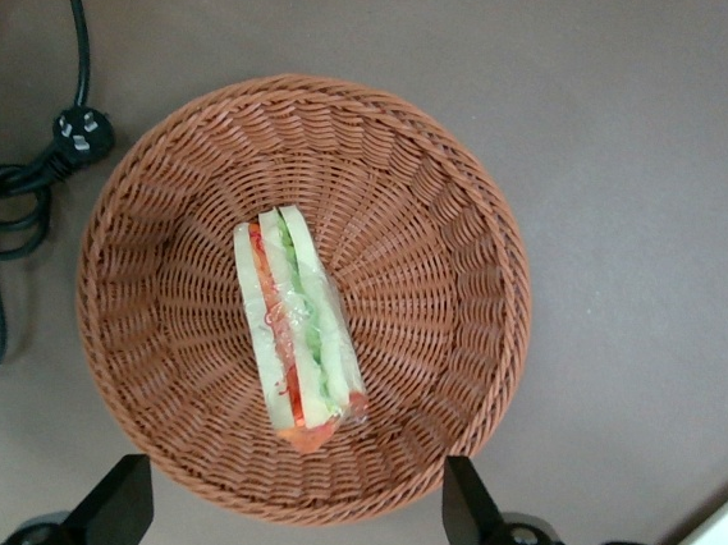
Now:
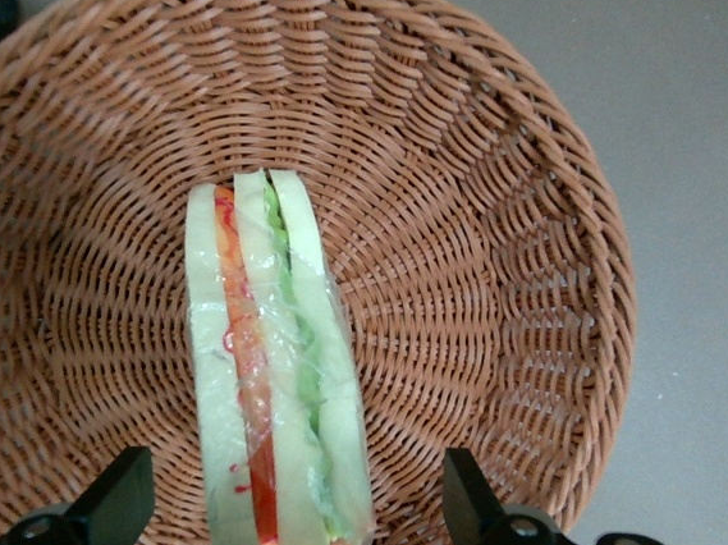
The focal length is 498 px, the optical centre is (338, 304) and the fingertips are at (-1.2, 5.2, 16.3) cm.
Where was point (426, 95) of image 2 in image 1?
[370, 140]
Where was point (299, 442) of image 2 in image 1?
[308, 367]
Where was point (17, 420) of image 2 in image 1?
[148, 355]
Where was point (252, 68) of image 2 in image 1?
[258, 143]
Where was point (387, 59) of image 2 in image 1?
[339, 124]
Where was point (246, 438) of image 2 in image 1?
[282, 368]
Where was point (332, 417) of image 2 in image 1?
[325, 352]
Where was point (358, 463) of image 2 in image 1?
[341, 373]
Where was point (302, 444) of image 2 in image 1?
[310, 368]
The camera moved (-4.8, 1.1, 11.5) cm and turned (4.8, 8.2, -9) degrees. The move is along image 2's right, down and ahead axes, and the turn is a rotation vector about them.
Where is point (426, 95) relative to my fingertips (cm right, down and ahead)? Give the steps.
Same point in image 1: (370, 140)
Lens distortion: small
Corrected for the turn = (370, 140) rotated by (-4.8, -8.2, 9) degrees = (320, 187)
Shift in x = 320 − 426 = -106 px
Pixels from centre = 320 − 338 = -18 px
Depth = (focal length × move right − pixels from centre × move ahead) ÷ shift = (498 × (-4.8) − (-18) × 11.5) ÷ (-106) = (-2390.4 − (-207)) ÷ (-106) = -2183.4 ÷ (-106) = 20.6 cm
Right of the camera = (x − centre x) × depth ÷ focal length = (426 − 338) × 20.6 ÷ 498 = 3.6 cm
Down from the camera = (y − centre y) × depth ÷ focal length = (95 − 304) × 20.6 ÷ 498 = -8.6 cm
Offset = (right, down, depth) − fingertips = (3.6, -8.6, 20.6) − (-1.2, 5.2, 16.3) = (4.8, -13.8, 4.3) cm
Is that point where the fingertips would close? no
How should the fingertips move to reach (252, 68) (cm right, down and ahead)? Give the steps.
Same point in image 1: (258, 143)
Lens distortion: small
Corrected for the turn = (258, 143) rotated by (-4.8, -8.2, 9) degrees = (209, 168)
Shift in y = 168 − 68 = 100 px
Pixels from centre = 168 − 304 = -136 px
Depth = (focal length × move down − pixels from centre × move ahead) ÷ shift = (498 × 1.1 − (-136) × 11.5) ÷ 100 = (547.8 − (-1564)) ÷ 100 = 2111.8 ÷ 100 = 21.1 cm
Right of the camera = (x − centre x) × depth ÷ focal length = (252 − 338) × 21.1 ÷ 498 = -3.6 cm
Down from the camera = (y − centre y) × depth ÷ focal length = (68 − 304) × 21.1 ÷ 498 = -10.0 cm
Offset = (right, down, depth) − fingertips = (-3.6, -10.0, 21.1) − (-1.2, 5.2, 16.3) = (-2.4, -15.2, 4.8) cm
Is that point where the fingertips would close? no
